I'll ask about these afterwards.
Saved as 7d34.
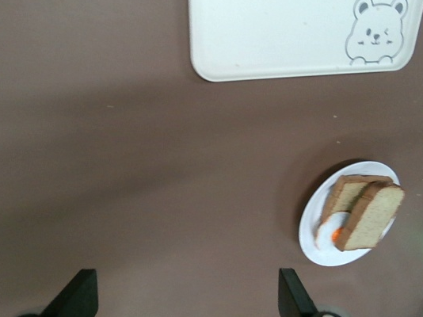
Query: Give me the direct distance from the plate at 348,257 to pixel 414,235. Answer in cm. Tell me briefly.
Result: Somewhere around 20.5 centimetres.
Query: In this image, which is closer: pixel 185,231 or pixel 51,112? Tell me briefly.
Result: Going with pixel 51,112.
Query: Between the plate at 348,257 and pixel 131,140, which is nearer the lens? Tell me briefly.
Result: Should be pixel 131,140.
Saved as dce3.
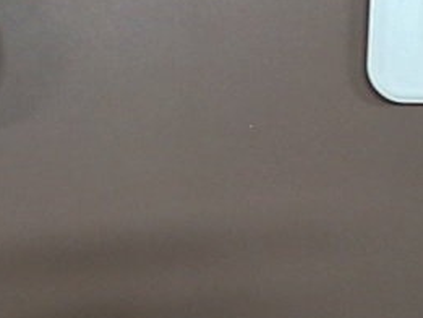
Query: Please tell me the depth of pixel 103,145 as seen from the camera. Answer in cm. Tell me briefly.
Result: I'd estimate 54.9 centimetres.
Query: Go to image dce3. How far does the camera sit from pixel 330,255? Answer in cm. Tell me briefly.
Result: Pixel 330,255 sits about 58.7 centimetres away.
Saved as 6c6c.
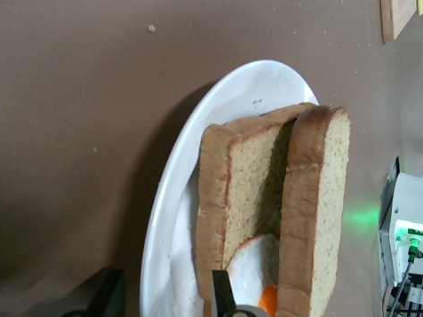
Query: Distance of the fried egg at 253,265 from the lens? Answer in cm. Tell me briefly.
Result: 20.2 centimetres.
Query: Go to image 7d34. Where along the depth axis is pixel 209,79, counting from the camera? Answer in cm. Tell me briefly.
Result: I'd say 41.7 centimetres.
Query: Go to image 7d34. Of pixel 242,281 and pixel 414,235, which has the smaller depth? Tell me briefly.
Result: It's pixel 242,281.
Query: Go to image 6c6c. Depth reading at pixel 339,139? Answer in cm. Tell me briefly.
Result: Pixel 339,139 sits about 21.7 centimetres away.
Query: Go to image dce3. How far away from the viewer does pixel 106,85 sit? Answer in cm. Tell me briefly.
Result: 54.3 centimetres or so.
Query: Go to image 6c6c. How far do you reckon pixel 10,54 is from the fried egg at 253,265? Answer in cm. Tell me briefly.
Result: Looks like 16.2 centimetres.
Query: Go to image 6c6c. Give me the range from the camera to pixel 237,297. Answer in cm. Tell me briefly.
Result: Somewhere near 19.1 centimetres.
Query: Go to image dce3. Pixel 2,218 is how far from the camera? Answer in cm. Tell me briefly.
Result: It's 54.3 centimetres away.
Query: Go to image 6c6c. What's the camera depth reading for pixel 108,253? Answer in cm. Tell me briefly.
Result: Close to 15.9 centimetres.
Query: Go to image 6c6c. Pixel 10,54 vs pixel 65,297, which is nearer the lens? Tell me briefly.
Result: The closer one is pixel 10,54.
